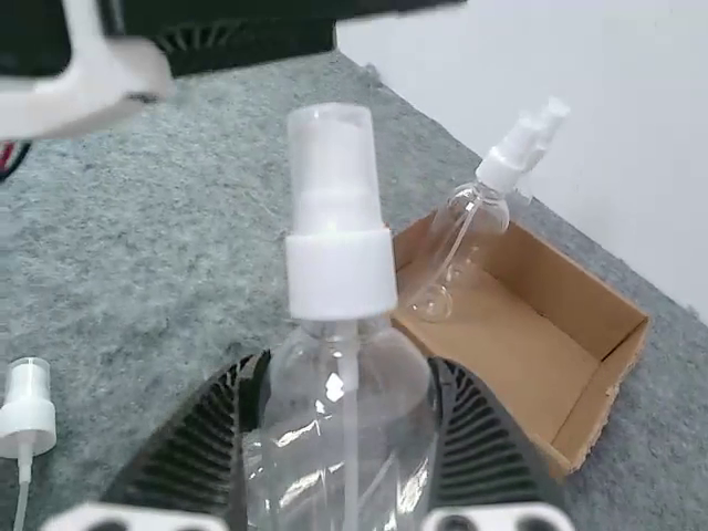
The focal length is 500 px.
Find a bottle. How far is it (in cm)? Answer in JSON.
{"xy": [470, 221], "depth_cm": 31.0}
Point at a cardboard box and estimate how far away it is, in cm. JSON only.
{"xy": [544, 332], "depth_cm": 35.3}
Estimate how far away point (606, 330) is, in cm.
34.1
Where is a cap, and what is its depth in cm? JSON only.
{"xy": [28, 415], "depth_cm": 22.7}
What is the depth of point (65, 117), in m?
0.087
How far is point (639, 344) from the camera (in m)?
0.309
